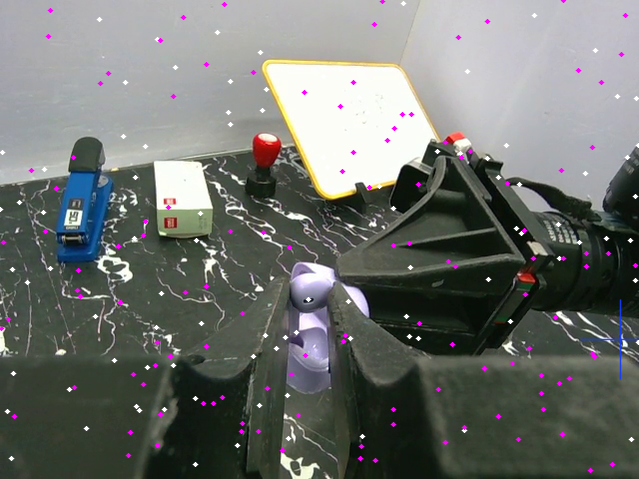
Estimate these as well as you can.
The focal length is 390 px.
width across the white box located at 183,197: 55 millimetres.
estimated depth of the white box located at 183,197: 414 millimetres.
